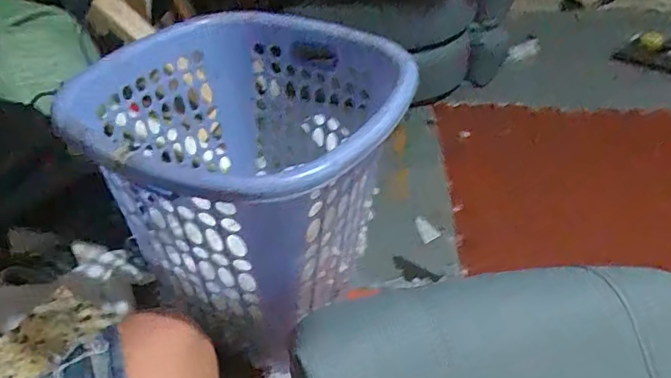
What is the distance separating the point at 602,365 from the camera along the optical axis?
460 millimetres

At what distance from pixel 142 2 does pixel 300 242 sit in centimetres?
99.8

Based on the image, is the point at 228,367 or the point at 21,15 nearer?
the point at 228,367

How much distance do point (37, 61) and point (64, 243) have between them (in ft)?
1.452

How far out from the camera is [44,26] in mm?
996

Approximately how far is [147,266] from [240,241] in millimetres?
425

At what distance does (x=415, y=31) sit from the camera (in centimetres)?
121.7

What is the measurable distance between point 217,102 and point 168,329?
45.5 cm

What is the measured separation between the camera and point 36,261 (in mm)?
827

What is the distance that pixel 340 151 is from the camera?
1.640 feet

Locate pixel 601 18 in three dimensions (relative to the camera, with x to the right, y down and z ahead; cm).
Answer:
(94.8, -60.9, 184.3)

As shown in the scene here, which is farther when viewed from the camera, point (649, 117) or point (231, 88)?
point (649, 117)

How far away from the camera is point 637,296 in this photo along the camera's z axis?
50.5 cm

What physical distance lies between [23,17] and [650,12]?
1.915 meters

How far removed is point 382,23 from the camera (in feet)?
3.762

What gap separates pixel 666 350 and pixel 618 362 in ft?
0.176

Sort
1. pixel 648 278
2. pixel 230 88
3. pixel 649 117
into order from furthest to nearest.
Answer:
pixel 649 117 > pixel 230 88 > pixel 648 278

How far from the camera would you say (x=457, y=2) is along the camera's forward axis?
1.199 metres

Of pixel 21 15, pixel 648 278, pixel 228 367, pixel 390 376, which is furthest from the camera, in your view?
pixel 21 15

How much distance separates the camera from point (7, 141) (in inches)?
36.30

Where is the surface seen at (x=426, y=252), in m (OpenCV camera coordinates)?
(0.181, 0.127, 1.011)

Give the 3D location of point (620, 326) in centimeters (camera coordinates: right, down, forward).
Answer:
(26.9, 13.0, 48.7)

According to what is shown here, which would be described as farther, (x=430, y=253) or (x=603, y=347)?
(x=430, y=253)
